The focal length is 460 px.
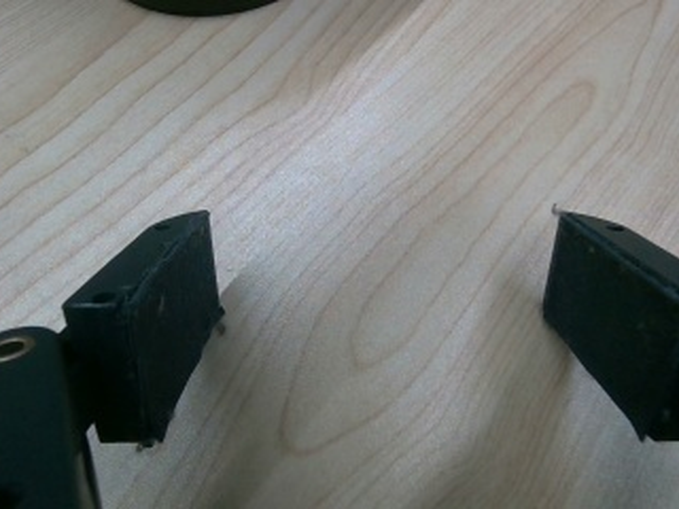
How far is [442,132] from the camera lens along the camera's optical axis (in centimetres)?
12.4

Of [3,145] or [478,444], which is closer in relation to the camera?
[478,444]

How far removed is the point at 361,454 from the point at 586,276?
0.180 ft

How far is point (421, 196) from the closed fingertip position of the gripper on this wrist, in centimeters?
2.4

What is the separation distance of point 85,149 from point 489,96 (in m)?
0.112

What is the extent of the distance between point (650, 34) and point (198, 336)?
158mm

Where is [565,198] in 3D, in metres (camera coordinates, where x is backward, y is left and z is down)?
(-0.116, -0.058, -0.014)

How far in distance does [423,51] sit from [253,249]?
0.079m

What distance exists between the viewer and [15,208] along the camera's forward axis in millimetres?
117

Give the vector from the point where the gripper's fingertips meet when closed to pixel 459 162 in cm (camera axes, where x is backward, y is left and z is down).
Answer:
(-0.7, -1.9, -3.2)

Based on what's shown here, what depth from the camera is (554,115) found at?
0.415 feet

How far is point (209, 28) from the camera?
14.2cm

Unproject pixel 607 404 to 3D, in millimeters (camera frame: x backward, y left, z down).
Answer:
(-95, -56, 31)

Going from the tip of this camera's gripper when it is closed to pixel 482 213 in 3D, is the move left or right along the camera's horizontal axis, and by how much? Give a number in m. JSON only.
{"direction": "right", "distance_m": 0.023}

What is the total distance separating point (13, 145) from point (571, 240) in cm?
14.0

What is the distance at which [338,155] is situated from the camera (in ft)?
0.400

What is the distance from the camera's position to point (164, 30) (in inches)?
5.60

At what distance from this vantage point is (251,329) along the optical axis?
0.103 m

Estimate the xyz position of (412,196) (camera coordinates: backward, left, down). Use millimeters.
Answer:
(-116, -19, -15)

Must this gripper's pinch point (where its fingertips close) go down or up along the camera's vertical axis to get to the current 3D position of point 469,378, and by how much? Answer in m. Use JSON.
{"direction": "down", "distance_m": 0.019}

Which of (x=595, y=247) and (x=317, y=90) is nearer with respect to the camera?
(x=595, y=247)

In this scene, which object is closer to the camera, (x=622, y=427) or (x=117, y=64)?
(x=622, y=427)

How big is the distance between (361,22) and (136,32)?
0.069 meters

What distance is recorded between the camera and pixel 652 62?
0.135 meters

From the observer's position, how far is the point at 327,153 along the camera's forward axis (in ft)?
0.400
